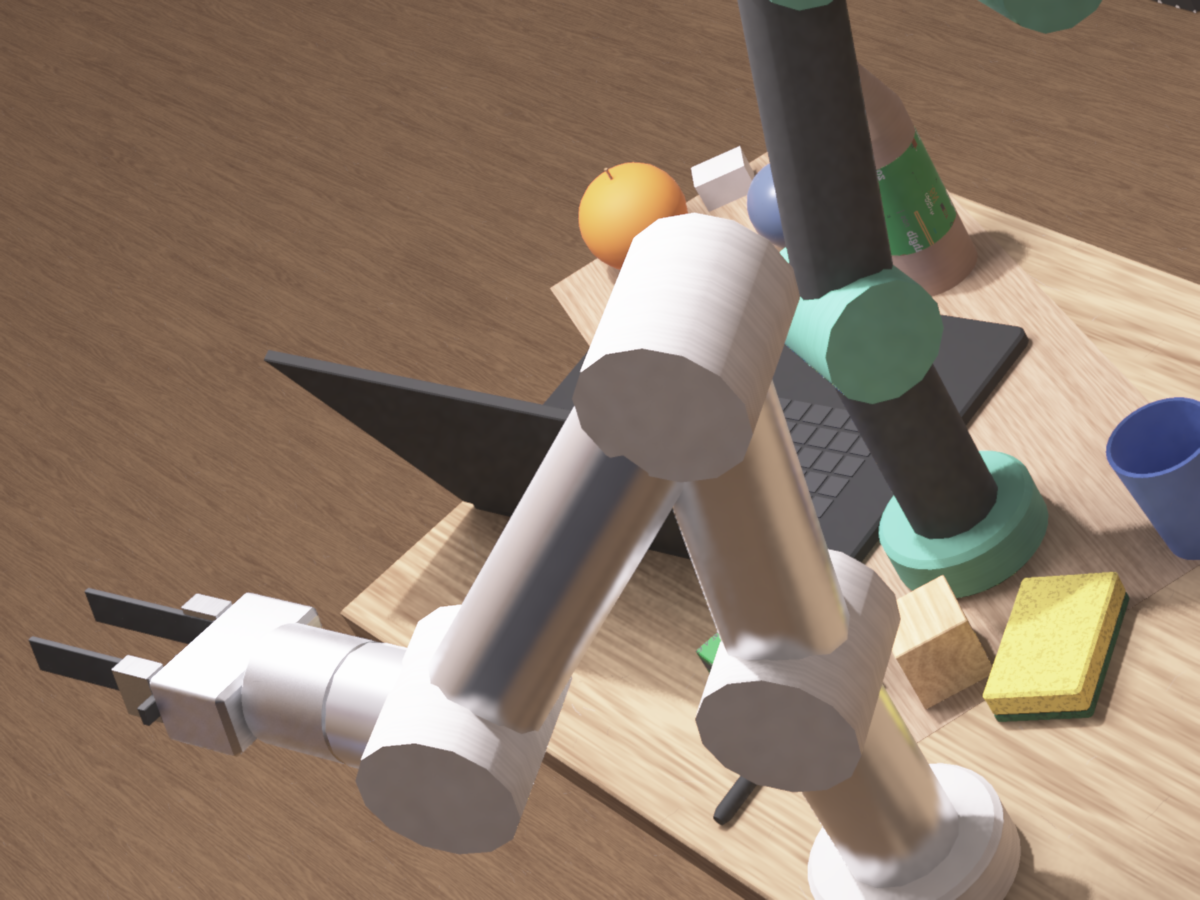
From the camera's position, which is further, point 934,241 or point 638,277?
point 934,241

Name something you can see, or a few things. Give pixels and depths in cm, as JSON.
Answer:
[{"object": "sponge", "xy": [1057, 647], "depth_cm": 202.0}, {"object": "block", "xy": [937, 644], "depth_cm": 204.2}]

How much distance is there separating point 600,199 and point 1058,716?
66.6 cm

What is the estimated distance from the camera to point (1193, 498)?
201.7cm

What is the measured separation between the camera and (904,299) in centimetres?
200.6

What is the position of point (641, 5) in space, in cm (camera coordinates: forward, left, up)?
(461.6, -5.6, 60.1)

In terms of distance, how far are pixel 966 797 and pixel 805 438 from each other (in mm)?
409

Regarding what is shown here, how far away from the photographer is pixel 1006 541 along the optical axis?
210.4cm

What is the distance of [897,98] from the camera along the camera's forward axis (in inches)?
90.65

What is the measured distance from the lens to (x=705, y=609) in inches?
87.89

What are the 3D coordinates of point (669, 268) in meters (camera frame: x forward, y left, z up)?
(1.684, -0.034, 0.090)

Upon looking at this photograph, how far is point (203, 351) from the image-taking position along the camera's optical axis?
4471 millimetres

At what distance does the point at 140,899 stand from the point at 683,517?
2061 millimetres

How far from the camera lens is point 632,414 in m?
1.681

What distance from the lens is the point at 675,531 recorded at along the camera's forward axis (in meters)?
2.221

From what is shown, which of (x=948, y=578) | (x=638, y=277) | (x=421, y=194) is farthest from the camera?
(x=421, y=194)

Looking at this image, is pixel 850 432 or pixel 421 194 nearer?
pixel 850 432

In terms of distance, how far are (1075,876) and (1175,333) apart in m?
0.453
